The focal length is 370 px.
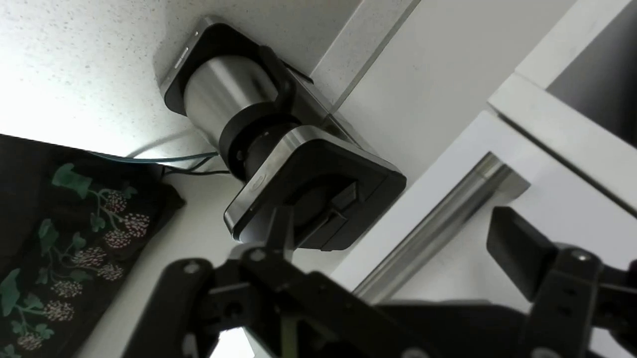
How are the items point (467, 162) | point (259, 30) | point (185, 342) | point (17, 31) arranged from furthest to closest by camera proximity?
point (259, 30), point (17, 31), point (467, 162), point (185, 342)

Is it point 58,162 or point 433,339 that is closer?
point 433,339

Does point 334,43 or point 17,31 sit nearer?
point 17,31

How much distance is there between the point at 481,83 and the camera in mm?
581

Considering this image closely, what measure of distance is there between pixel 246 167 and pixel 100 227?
0.701 m

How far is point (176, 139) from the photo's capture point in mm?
711

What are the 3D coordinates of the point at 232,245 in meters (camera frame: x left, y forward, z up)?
(0.216, 0.880, -0.157)

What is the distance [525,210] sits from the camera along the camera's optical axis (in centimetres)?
17.5

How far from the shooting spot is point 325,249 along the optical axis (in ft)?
1.947

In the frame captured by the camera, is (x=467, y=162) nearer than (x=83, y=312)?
Yes

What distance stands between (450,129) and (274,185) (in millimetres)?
336

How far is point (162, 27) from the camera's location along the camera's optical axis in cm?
56.1

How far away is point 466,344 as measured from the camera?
82 millimetres

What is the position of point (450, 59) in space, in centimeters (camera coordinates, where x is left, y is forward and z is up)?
(-21.9, 61.8, 20.6)

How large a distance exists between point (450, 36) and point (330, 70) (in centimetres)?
24.1

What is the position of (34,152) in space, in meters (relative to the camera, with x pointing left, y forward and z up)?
(0.754, 0.958, 0.074)

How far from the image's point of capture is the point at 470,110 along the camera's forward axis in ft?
1.923

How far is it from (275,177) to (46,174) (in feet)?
2.953

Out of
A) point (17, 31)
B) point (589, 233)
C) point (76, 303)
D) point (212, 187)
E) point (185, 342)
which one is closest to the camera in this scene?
point (185, 342)

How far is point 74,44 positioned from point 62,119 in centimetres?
12.7

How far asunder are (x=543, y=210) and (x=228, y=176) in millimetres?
828

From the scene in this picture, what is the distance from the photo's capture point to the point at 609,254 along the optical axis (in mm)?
151

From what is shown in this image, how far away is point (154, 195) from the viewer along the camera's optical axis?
1019 millimetres
